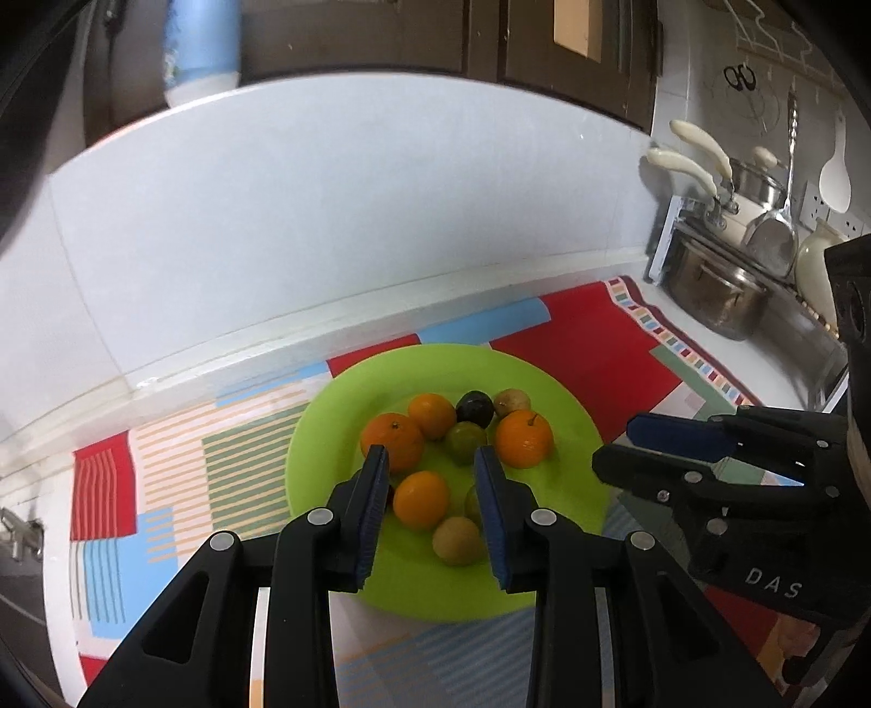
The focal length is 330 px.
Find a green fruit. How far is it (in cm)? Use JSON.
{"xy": [464, 438], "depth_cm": 21.4}
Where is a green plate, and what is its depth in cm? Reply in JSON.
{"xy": [409, 581], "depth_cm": 15.5}
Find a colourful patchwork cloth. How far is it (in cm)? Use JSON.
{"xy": [155, 488], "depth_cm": 18.7}
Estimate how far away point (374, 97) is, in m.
0.18
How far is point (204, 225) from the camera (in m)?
0.18
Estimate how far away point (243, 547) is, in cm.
6.7
